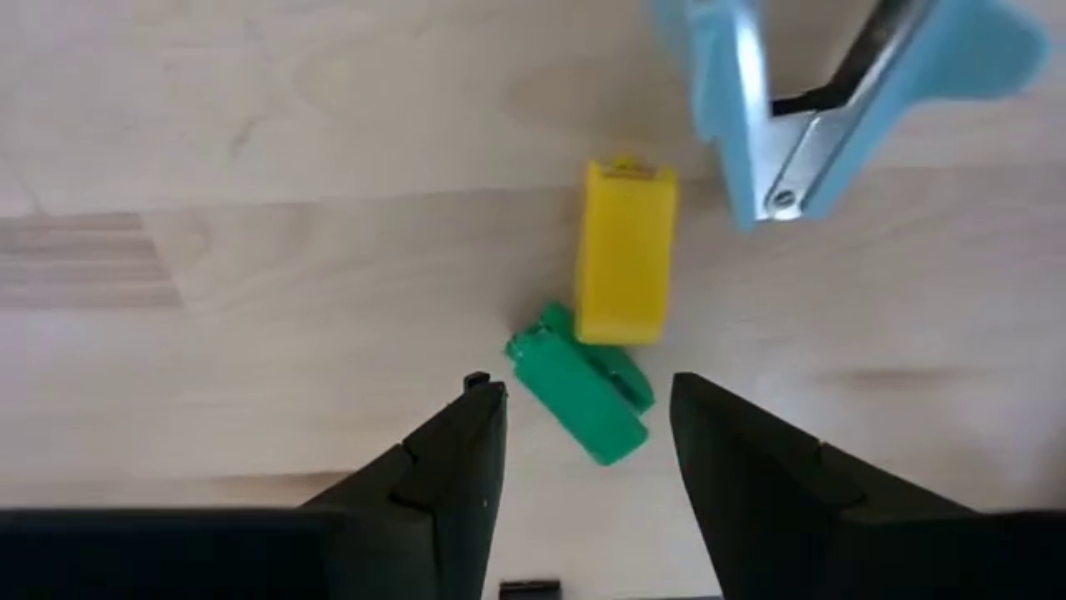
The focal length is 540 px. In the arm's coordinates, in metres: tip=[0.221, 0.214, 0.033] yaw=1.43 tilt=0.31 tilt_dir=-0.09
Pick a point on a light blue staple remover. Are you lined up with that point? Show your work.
Light blue staple remover: pixel (938, 49)
Where the gripper would land: (580, 333)
Offset right in the picture ≈ 0.052 m
Offset up in the picture ≈ 0.062 m
Picture right, in the arm's axes = (cos(yaw), sin(yaw)) = (cos(1.43), sin(1.43)) = (0.140, 0.990)
Picture up, in the arm's axes = (-sin(yaw), cos(yaw)) = (-0.990, 0.140)
Move = offset right × picture right + offset up × picture up = 0.052 × (0.140, 0.990) + 0.062 × (-0.990, 0.140) = (-0.054, 0.060) m
Goal = tip + move = (0.221, 0.214) + (-0.054, 0.060) = (0.167, 0.274) m
Length of the move = √((-0.054)² + 0.060²) = 0.081 m
Lined up (within 0.02 m)? 0.081 ≥ 0.02, so no
